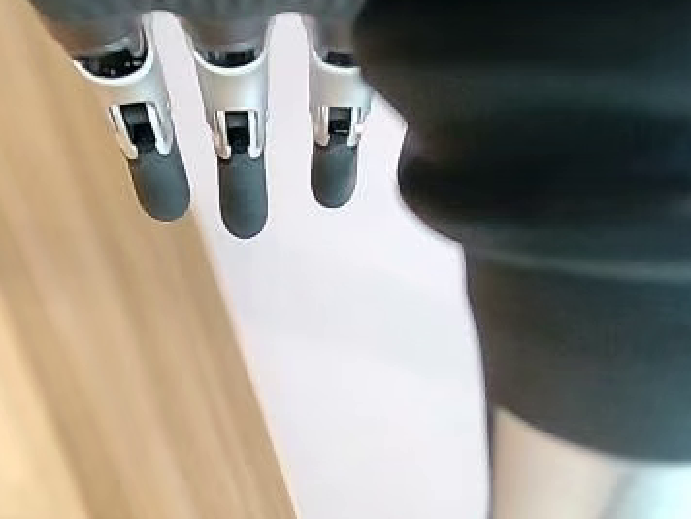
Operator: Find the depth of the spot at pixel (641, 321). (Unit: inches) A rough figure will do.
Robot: Depth: 2 inches.
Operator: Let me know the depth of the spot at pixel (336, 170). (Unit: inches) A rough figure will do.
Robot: 6 inches from the camera.
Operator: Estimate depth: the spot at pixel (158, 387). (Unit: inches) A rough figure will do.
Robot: Roughly 6 inches from the viewpoint.
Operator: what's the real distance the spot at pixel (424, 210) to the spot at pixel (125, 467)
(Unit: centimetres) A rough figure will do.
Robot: Just about 11 centimetres.
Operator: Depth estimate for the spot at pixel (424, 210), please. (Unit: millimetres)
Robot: Somewhere near 66 millimetres.
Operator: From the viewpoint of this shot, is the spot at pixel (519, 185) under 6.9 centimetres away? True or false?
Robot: True.
